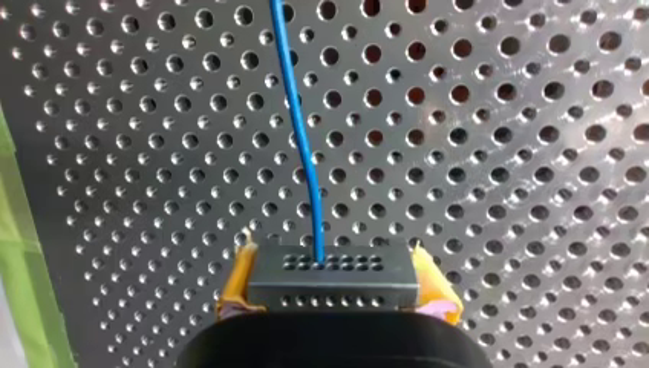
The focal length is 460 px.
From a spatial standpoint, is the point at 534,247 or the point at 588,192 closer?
the point at 588,192

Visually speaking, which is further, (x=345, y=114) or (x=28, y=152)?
(x=28, y=152)

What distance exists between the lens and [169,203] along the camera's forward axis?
271mm

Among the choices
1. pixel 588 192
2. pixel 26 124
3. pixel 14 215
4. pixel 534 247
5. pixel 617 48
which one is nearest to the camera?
pixel 617 48

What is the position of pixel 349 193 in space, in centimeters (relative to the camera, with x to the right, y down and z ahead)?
(1.2, -0.2, 24.6)

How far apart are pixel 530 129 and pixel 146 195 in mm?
210

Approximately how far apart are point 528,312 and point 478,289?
33 mm

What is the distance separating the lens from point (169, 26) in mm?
230

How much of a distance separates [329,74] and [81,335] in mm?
258

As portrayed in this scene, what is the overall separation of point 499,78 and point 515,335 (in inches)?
5.69

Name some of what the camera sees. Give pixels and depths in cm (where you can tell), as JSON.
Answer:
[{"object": "blue cable", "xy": [302, 129]}, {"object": "grey connector", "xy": [332, 266]}, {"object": "desk", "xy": [496, 154], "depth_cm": 22.3}]

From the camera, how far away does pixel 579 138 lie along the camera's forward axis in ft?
0.701

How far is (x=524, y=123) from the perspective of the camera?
0.707 ft

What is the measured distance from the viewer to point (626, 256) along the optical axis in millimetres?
232

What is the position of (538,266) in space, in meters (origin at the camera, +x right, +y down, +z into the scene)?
(0.111, 0.036, 0.243)

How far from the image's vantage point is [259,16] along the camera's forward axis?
0.218 m

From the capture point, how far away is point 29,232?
0.980 feet

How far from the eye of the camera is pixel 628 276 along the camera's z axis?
23.6 cm
